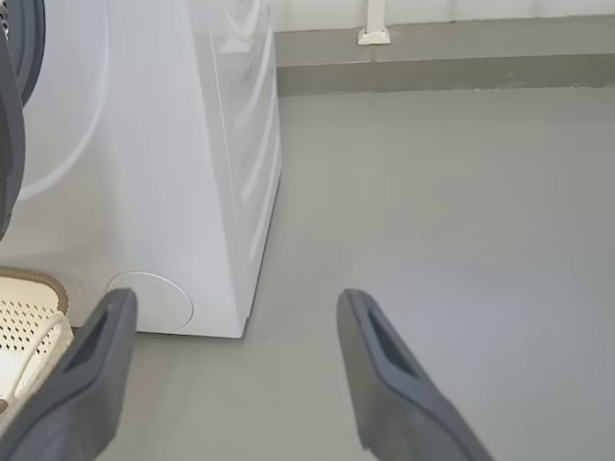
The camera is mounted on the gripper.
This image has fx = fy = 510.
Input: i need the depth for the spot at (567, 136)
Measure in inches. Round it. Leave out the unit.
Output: 37
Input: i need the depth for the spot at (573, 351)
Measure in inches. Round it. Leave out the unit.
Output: 23
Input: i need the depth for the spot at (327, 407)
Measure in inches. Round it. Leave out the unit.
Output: 21
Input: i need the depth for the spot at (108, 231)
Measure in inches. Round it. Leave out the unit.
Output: 20
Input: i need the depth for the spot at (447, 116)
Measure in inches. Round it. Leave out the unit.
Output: 41
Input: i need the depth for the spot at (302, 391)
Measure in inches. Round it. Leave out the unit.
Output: 22
